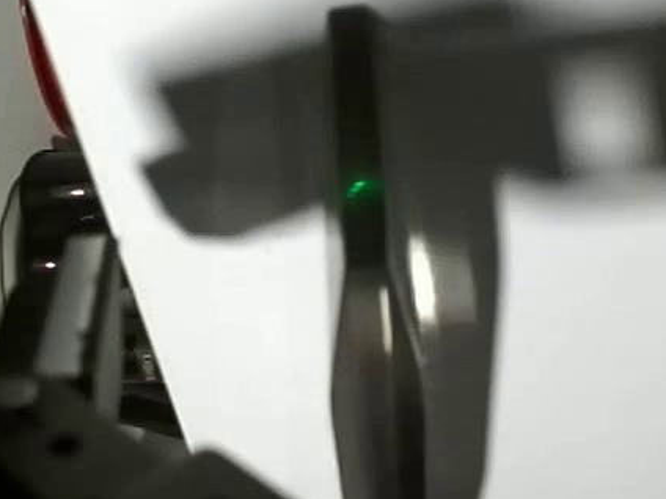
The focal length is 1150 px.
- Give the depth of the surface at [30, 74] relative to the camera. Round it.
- 128 cm.
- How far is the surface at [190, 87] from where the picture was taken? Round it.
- 16 cm.
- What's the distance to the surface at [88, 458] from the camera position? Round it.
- 11 cm.
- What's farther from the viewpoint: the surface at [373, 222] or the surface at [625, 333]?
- The surface at [625, 333].
